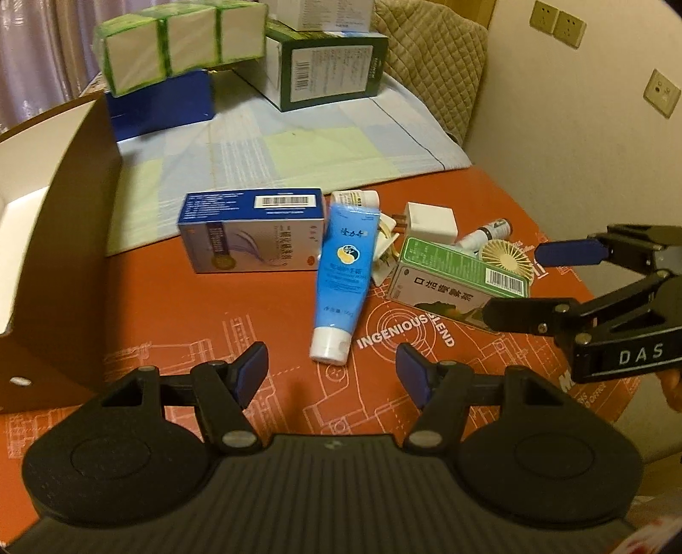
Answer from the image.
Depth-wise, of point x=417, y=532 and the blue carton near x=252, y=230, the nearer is point x=417, y=532.
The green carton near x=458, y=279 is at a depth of twenty-four centimetres.
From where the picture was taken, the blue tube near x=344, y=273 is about twenty-six centimetres away.
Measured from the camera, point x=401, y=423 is twenty-three centimetres away.
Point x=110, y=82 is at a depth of thirty centimetres.
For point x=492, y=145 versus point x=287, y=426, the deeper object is point x=492, y=145.
